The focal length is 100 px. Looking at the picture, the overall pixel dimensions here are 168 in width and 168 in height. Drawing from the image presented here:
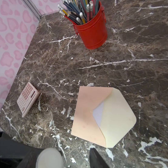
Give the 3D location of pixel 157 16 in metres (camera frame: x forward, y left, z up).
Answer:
(0.374, -0.217, 0.195)

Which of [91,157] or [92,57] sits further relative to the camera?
[92,57]

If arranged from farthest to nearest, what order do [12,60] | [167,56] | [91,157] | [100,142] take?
1. [12,60]
2. [167,56]
3. [100,142]
4. [91,157]

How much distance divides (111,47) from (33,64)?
40.6cm

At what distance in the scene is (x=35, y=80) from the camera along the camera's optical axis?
0.481m

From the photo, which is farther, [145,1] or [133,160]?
[145,1]

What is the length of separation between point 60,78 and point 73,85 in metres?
0.078

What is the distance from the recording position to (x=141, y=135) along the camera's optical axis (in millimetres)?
280

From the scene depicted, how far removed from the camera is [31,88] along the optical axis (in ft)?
1.450

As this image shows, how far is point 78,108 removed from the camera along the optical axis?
35.5 centimetres

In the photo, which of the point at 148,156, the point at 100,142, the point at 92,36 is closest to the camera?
the point at 148,156

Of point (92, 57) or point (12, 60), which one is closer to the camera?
point (92, 57)

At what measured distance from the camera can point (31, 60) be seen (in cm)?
55.0

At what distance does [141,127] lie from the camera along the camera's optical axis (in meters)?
0.286

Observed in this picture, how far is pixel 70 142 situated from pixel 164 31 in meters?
0.416

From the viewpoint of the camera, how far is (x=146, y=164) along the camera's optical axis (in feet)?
0.846

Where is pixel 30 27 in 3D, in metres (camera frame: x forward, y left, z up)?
(0.679, 0.388, 0.384)

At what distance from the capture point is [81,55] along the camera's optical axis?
0.428m

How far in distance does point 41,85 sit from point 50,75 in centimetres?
6.1

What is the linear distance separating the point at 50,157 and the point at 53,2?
752mm

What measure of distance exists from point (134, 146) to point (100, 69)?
0.225m

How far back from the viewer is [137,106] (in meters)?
0.305

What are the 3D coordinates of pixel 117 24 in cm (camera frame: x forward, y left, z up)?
(41.7, -11.8, 20.6)
